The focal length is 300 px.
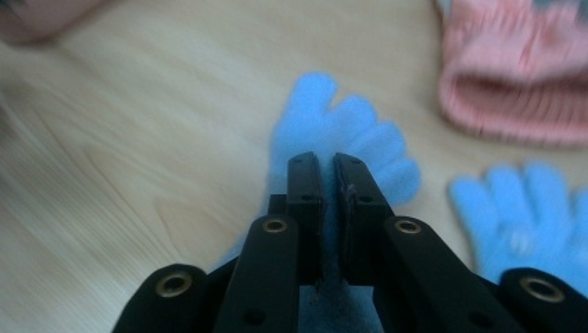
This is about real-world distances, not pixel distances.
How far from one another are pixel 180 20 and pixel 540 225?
0.257m

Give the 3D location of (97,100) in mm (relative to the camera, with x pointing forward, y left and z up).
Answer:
(188, 123, 41)

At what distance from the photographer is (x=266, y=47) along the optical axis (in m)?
0.209

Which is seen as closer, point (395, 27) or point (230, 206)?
point (230, 206)

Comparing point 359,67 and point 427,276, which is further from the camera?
point 359,67

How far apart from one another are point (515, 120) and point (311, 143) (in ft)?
0.401

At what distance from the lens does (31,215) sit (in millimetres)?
151

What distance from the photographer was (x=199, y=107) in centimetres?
18.4

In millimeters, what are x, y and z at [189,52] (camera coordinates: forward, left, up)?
(209, 72, 79)

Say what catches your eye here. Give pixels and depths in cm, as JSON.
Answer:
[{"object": "blue glove", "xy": [333, 132], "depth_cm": 10.8}]

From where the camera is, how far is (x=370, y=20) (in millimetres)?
223

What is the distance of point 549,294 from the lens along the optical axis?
5.1 cm

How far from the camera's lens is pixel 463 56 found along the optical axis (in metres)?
0.145

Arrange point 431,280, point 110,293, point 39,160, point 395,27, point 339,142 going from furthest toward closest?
point 395,27
point 39,160
point 110,293
point 339,142
point 431,280

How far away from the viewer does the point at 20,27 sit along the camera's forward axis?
0.199 m

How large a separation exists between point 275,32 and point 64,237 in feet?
0.587

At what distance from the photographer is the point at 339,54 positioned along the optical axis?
20.5cm
